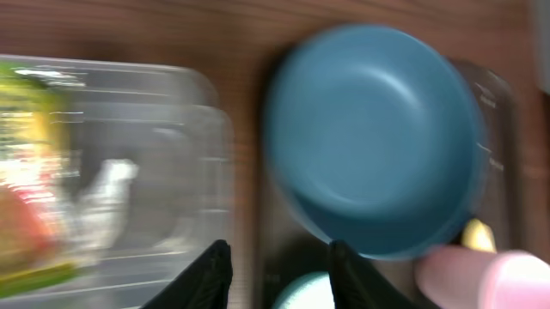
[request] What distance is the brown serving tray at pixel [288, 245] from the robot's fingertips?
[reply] 6.8 inches
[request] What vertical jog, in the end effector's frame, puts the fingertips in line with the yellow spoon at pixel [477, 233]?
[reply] down by 5.2 inches
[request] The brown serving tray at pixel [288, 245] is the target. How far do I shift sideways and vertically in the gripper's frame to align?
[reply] right by 0.4 inches and down by 4.6 inches
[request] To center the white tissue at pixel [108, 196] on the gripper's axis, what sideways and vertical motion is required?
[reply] left by 4.8 inches and down by 1.8 inches
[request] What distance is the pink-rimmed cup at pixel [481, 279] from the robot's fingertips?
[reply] 8.0 inches
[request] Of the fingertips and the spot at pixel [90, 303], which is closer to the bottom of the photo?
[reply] the spot at pixel [90, 303]
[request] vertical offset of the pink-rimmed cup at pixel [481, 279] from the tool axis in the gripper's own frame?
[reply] down by 4.1 inches
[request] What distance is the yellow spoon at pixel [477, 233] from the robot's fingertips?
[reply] 11.6 inches
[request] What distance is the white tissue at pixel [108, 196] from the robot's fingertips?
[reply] 6.4 inches
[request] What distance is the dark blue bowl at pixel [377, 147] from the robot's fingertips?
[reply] 8.9 inches
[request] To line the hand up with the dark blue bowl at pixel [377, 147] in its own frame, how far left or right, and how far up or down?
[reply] right by 4.2 inches and down by 1.9 inches
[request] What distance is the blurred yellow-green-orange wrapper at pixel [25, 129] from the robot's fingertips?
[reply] 6.2 inches
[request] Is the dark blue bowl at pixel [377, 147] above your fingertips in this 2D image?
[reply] yes
